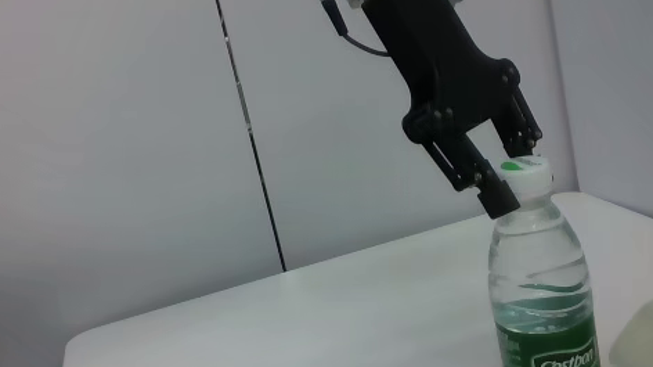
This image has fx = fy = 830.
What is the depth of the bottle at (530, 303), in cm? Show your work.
Physical span: about 5.7 cm
Edge pixels: (493, 309), (591, 294)
Span in the image = sqrt((591 - 493)^2 + (309 - 294)^2) = 99 px
Distance from the camera = focal length * physical span / span in the image = 830 * 5.7 / 99 = 47.8 cm
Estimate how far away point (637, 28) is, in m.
0.782
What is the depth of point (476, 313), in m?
0.720
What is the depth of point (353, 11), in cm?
87.9
